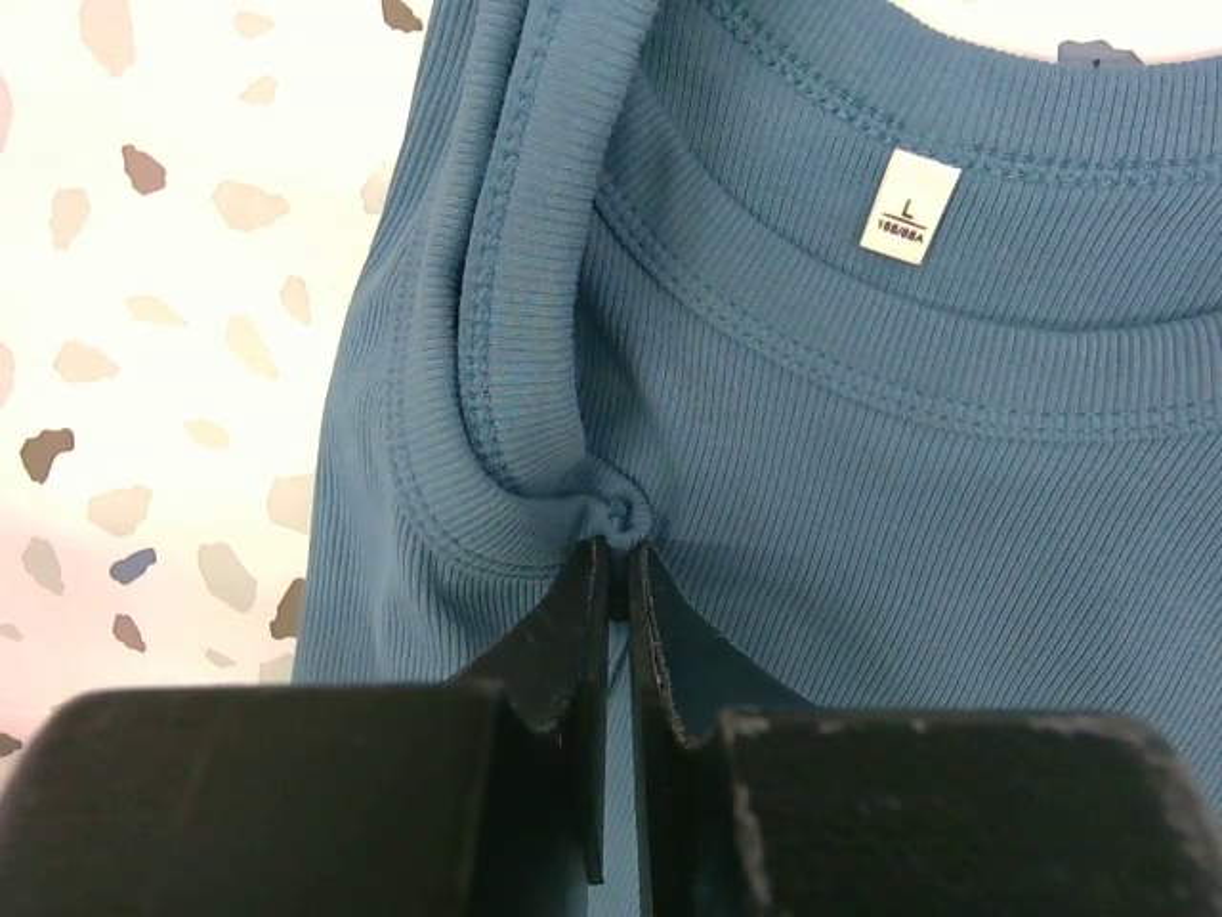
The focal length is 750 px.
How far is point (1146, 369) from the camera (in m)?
0.129
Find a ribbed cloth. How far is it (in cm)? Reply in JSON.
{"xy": [930, 482], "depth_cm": 14.1}
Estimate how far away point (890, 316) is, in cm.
13.5
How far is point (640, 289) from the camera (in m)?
0.141
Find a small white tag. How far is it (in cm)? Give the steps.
Pixel: (919, 186)
Opposite edges: (892, 256), (927, 159)
Apparent span = √((927 - 892)² + (256 - 159)²) = 103 px
Real span ≈ 1.7 cm
Distance from the camera = focal length · real span / apparent span = 750 · 1.7 / 103 = 12.4 cm
